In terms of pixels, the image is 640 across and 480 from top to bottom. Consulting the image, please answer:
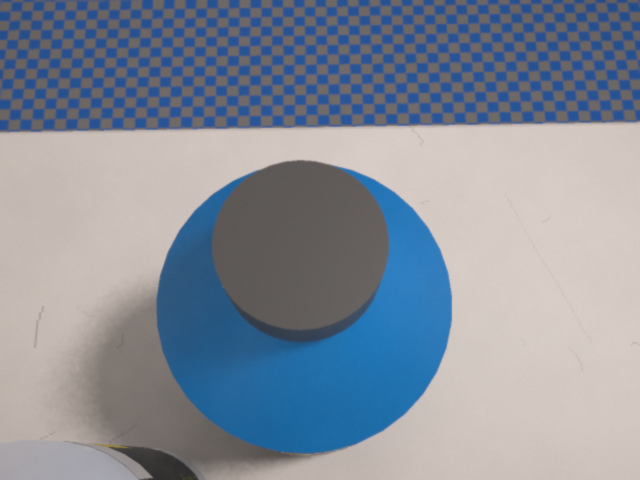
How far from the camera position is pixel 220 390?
15.1 cm

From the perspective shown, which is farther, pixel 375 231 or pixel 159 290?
pixel 159 290

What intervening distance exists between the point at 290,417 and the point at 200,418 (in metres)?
0.119

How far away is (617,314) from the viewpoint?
271 mm

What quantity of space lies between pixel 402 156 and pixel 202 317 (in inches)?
6.32

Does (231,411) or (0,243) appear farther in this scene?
(0,243)

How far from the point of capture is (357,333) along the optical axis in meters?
0.138

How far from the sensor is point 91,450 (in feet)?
0.523

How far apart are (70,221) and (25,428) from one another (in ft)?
0.256

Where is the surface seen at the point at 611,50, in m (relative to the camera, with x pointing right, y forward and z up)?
(0.503, 1.247, 0.327)

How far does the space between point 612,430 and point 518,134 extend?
118 mm

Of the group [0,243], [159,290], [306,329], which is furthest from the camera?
[0,243]

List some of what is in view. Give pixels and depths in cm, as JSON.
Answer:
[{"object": "bottle", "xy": [307, 289], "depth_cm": 12.0}]

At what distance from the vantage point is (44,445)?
14.9 cm

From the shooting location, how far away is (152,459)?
20.2cm

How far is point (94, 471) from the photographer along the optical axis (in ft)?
0.480

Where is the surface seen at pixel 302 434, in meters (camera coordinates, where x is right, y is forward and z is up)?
(-0.004, 0.152, -0.041)

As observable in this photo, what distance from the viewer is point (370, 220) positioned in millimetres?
123
